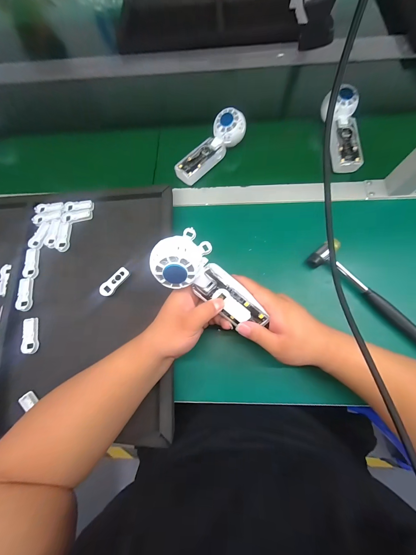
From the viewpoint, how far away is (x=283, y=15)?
0.547 m

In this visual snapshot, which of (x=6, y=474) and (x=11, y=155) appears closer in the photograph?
(x=6, y=474)

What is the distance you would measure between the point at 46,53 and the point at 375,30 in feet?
5.131

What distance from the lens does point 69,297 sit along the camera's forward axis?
37.1 cm

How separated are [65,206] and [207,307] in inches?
14.20

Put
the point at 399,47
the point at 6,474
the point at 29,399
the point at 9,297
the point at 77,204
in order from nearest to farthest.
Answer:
the point at 6,474 → the point at 29,399 → the point at 9,297 → the point at 77,204 → the point at 399,47

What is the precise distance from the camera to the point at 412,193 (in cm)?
39.2

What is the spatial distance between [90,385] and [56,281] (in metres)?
0.212

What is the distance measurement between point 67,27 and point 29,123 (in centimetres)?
105.5

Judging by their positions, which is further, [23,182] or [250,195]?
[23,182]

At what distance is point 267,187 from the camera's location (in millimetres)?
416

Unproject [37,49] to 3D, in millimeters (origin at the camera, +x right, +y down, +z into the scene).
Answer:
(-911, -1215, 1139)

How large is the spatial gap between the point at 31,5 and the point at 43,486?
183.3cm

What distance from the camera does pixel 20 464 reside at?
0.780ft

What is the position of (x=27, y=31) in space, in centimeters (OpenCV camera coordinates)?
(-90.8, -123.8, 107.4)

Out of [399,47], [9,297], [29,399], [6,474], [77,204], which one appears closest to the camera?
[6,474]

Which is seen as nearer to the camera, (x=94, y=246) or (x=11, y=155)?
(x=94, y=246)

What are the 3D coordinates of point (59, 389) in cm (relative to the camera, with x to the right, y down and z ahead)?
(-19.7, 14.8, 28.3)

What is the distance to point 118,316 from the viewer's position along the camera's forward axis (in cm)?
36.3

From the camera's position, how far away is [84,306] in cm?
36.2

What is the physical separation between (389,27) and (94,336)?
1056mm

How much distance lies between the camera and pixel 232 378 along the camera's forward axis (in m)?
0.382

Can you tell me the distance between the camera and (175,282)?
0.258 m
